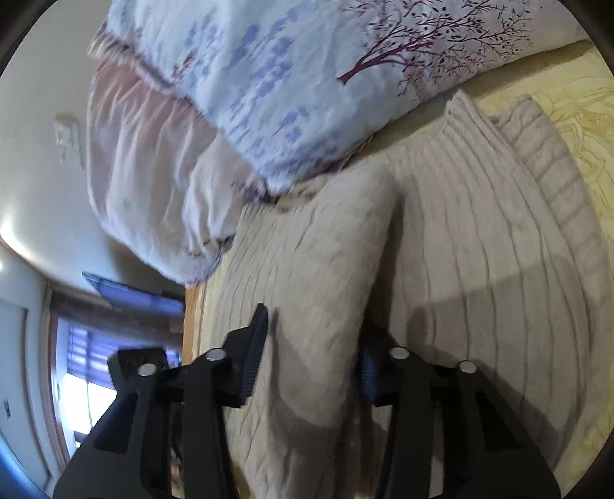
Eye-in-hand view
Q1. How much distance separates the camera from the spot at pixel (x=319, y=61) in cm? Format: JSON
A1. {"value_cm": 11}

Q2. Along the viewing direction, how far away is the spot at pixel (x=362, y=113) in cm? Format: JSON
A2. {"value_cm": 13}

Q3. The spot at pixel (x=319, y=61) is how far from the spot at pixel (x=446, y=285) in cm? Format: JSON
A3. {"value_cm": 14}

